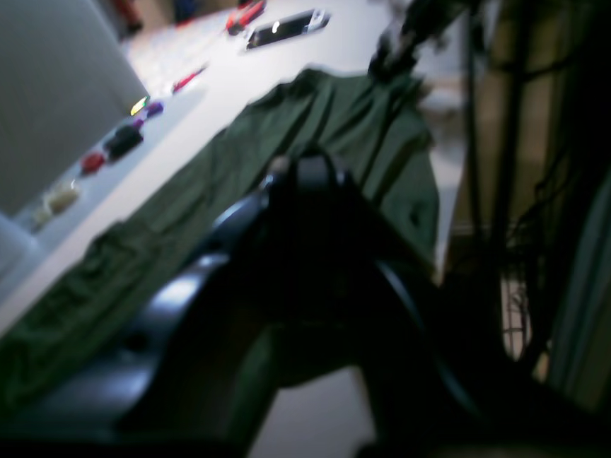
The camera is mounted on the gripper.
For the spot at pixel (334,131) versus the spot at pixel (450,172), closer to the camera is the spot at pixel (450,172).
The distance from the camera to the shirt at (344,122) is 54 centimeters.
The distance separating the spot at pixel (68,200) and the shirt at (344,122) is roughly 52 centimeters.
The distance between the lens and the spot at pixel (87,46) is 82 centimeters.
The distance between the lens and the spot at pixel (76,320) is 44 centimeters.
